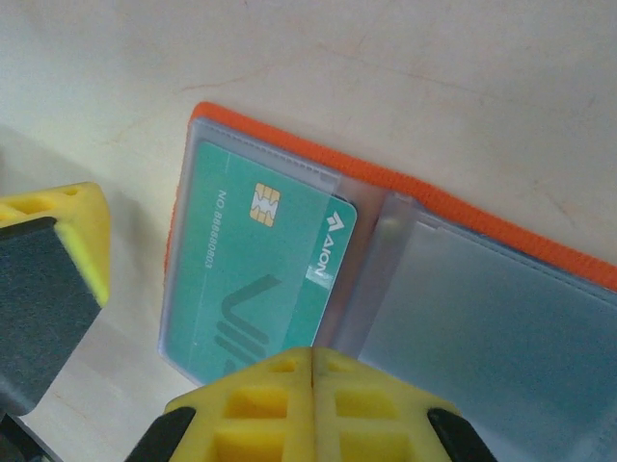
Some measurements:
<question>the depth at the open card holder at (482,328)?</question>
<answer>9.5cm</answer>
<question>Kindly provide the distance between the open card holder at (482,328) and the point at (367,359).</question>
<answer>3.4cm</answer>
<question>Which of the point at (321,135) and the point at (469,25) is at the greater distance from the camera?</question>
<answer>the point at (321,135)</answer>
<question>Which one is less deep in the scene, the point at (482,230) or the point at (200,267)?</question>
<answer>the point at (482,230)</answer>
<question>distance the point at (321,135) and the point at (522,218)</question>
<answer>5.5cm</answer>
